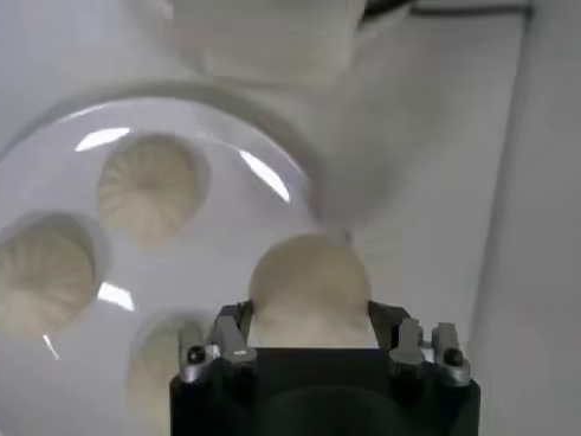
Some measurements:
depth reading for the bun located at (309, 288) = 22.6 centimetres
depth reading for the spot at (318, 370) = 15.0 centimetres
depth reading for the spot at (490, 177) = 41.7 centimetres
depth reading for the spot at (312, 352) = 16.0 centimetres
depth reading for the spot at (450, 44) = 40.6 centimetres
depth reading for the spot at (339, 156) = 38.6 centimetres
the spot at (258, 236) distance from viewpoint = 36.7 centimetres
